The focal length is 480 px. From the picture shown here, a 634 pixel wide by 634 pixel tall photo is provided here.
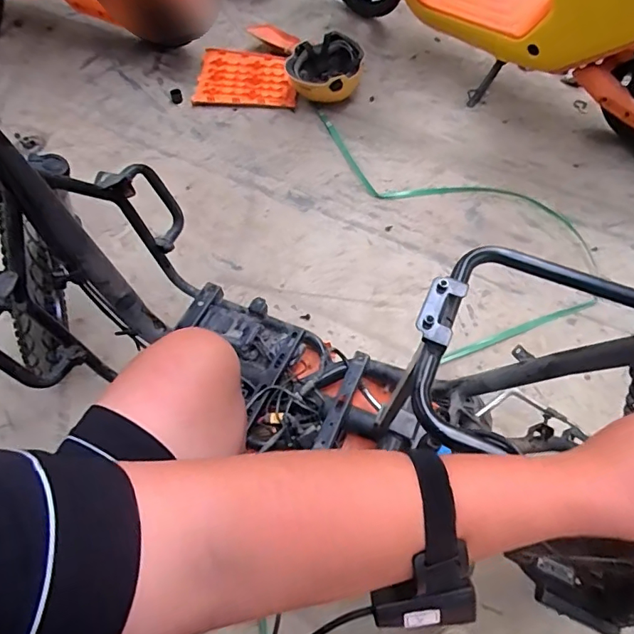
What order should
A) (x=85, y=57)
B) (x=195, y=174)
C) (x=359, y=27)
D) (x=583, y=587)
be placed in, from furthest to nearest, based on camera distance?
(x=359, y=27) → (x=85, y=57) → (x=195, y=174) → (x=583, y=587)

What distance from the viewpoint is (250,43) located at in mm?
1592

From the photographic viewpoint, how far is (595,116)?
1605 mm

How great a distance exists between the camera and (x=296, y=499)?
0.893 feet

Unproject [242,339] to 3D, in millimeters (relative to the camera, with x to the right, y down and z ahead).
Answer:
(-123, 35, 819)

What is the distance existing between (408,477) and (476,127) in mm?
1521

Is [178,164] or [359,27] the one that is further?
[359,27]

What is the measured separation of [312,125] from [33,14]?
0.952 meters

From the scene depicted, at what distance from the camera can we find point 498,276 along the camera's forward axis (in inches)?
48.90

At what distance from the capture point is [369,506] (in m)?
0.286

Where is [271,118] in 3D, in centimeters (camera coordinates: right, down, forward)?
(-14.1, -62.8, 148.0)

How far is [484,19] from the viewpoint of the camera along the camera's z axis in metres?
1.432

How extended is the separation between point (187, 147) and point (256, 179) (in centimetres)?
23.8

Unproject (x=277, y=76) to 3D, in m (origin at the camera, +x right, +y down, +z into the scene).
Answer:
(-0.126, -0.790, 1.527)

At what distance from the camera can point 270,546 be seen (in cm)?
26.3

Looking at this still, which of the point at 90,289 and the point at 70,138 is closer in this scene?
the point at 90,289

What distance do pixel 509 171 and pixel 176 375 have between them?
1.279 meters

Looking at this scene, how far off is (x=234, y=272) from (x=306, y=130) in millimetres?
564

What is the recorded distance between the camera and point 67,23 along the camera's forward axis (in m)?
1.522

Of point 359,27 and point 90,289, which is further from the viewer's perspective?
point 359,27

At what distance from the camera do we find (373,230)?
128.8cm

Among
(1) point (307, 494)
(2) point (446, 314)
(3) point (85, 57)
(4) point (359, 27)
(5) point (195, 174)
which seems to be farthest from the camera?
(4) point (359, 27)

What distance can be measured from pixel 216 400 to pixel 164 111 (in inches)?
46.54
